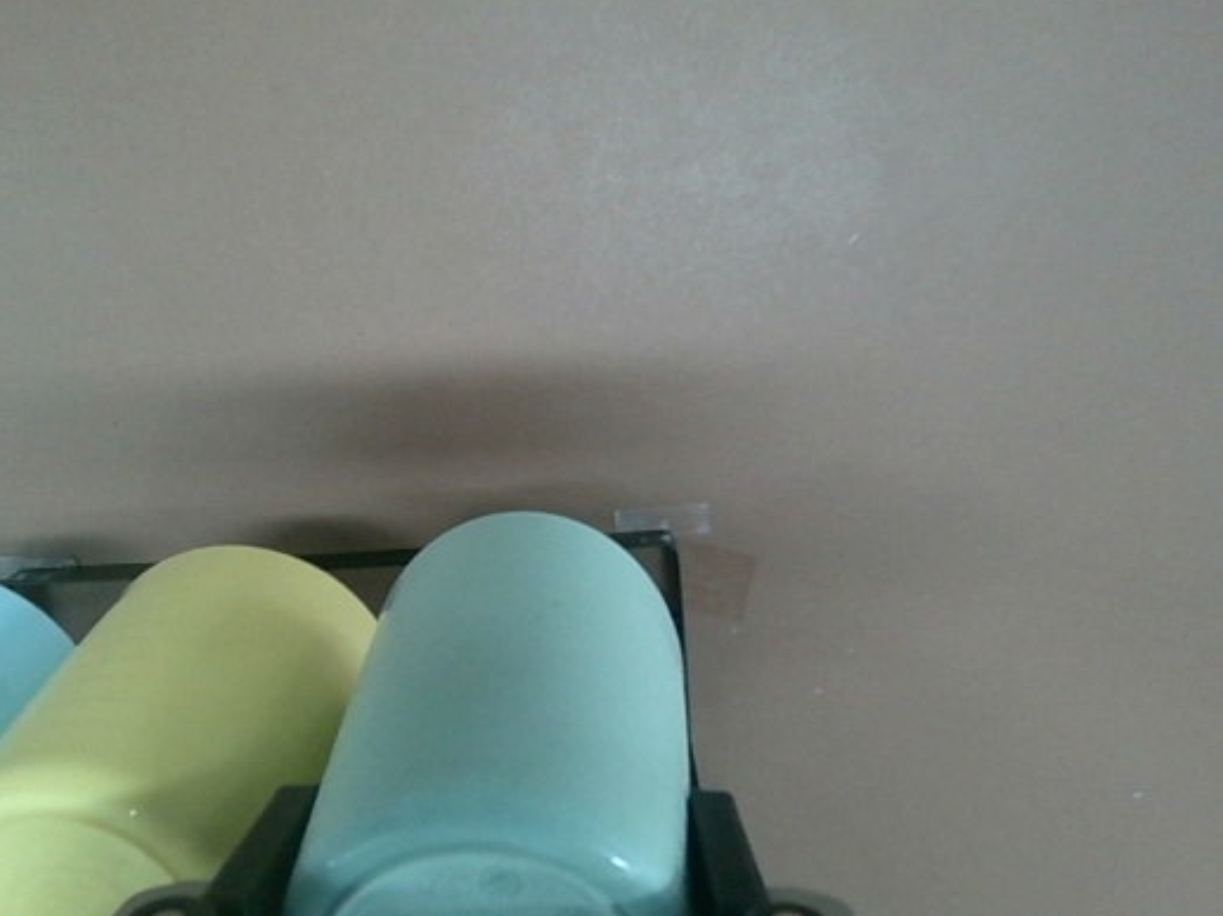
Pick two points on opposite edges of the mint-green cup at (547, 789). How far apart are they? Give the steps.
Real size: about 5.7 cm
Endpoints: (320, 789), (689, 789)
Apparent size = 689 - 320 = 369 px
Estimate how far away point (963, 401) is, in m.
0.287
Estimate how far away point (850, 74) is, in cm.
26.5
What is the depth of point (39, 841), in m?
0.146
